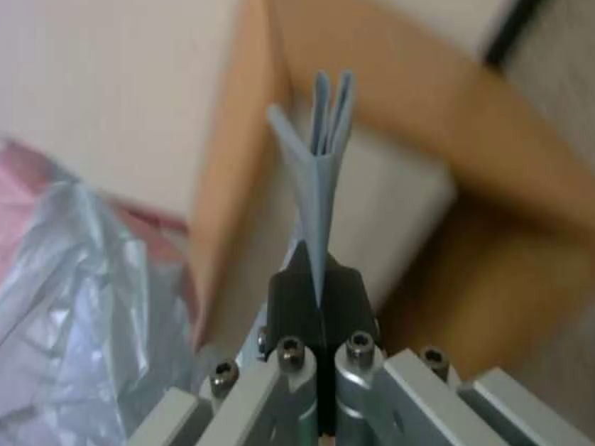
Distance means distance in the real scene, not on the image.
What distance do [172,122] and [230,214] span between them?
1.237 feet

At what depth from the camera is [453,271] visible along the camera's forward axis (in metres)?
0.52

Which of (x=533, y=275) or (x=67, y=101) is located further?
(x=67, y=101)

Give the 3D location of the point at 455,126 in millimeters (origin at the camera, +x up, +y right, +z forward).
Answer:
(62, 135, 302)

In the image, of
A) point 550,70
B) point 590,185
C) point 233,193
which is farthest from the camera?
point 550,70

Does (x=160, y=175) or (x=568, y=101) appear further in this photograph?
(x=160, y=175)

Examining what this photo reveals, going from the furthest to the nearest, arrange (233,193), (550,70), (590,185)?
(550,70), (590,185), (233,193)

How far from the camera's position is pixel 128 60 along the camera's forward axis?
0.52 metres

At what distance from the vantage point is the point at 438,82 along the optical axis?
1.159 feet

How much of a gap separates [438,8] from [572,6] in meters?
0.18

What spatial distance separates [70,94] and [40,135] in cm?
8.7

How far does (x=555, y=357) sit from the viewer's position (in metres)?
0.44

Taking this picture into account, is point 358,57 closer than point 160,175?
Yes

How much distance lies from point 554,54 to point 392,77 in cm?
37.6

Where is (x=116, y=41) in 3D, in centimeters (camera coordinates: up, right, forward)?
(20.4, -27.1, 50.7)

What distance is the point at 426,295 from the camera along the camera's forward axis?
1.835 ft

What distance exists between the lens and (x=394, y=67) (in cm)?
31.3

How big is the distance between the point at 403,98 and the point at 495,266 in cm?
27.7

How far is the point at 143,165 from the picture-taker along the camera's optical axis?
62.7cm

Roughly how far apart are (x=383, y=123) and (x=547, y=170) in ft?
0.70

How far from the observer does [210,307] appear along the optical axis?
0.34 metres

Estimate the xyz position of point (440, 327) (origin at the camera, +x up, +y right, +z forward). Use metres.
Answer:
(-0.117, 0.214, 0.523)

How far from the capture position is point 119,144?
597mm
